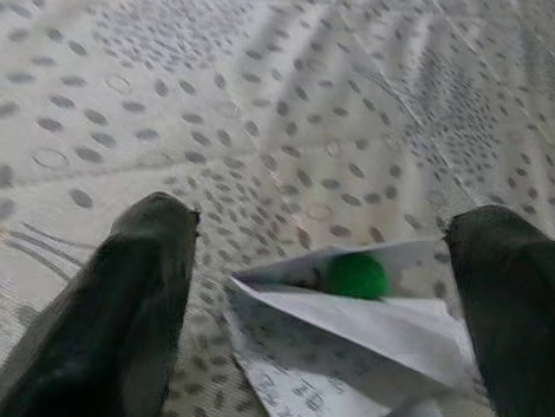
1. the crumpled white paper @ column 347, row 333 vs the spot at column 233, row 28, which is further away
(Use missing if it's out of view.)
The spot at column 233, row 28
2. How much distance separates the camera from the small green ball? Use inches. (Use missing if it's out of view.)
6.1 inches
3. how far apart the spot at column 292, row 69 and the spot at column 239, row 165
Use inches.
2.8 inches
